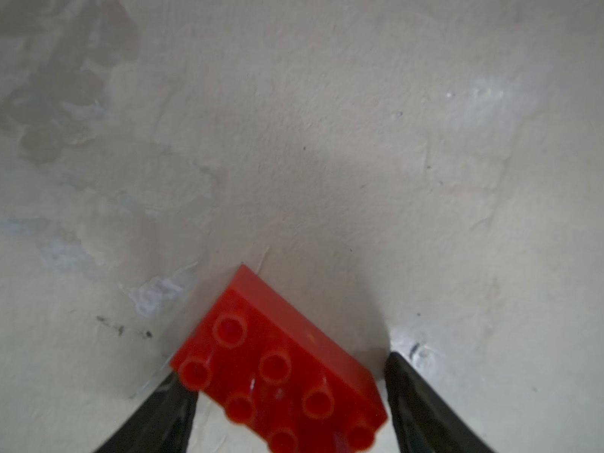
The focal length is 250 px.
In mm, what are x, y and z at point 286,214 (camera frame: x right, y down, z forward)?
(-6, -4, 89)

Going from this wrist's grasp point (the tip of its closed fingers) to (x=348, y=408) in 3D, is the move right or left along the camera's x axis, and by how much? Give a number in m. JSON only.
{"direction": "right", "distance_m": 0.018}

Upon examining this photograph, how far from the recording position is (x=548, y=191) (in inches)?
3.58

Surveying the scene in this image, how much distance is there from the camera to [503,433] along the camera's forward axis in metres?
0.106

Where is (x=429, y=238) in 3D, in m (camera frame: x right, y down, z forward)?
(0.045, 0.004, 0.092)

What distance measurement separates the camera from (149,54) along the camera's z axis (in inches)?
3.14

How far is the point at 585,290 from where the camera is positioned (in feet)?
0.318

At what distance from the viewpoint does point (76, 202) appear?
8.6 cm

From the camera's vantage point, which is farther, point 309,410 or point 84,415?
point 84,415

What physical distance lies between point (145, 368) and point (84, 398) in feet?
0.093

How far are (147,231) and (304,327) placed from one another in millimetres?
64

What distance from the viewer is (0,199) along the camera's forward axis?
8.5 centimetres

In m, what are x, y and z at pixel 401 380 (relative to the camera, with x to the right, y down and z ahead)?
(0.031, 0.046, 0.083)

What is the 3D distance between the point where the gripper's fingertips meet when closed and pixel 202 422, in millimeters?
43

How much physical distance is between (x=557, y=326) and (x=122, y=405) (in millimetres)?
168

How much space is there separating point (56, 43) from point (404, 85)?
0.379 feet

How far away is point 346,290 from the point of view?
9.4cm

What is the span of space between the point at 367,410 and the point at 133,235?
0.093 m

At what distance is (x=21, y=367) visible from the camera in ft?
0.313

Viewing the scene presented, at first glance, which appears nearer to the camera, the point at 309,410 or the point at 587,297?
the point at 309,410

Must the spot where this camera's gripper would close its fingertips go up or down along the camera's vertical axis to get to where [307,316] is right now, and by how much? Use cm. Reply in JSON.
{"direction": "up", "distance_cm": 1.7}

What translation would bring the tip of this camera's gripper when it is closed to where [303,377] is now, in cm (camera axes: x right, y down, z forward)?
(0.5, -0.7, -1.9)

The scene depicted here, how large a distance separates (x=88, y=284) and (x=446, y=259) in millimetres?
131

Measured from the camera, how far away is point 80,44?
0.079m
